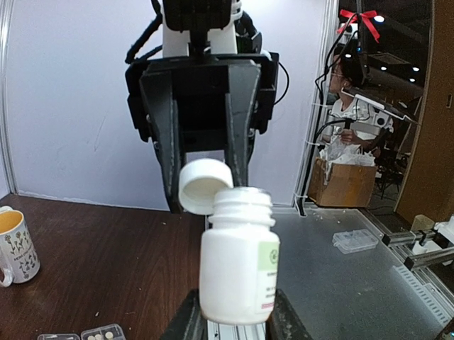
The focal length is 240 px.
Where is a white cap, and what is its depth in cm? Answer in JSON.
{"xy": [203, 176], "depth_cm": 9.4}
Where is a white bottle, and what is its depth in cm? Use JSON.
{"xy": [240, 248], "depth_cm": 7.7}
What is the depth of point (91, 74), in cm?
55.3
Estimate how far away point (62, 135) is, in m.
0.60
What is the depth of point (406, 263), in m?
0.48
